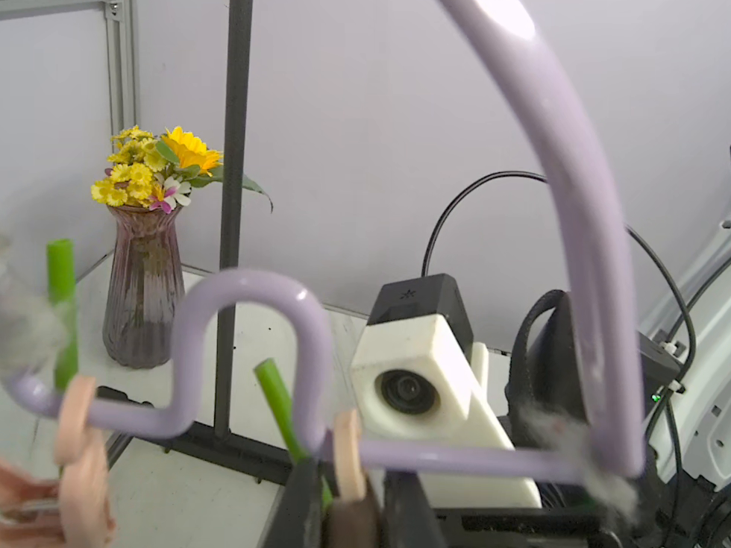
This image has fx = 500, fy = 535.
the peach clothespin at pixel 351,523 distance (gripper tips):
0.7 inches
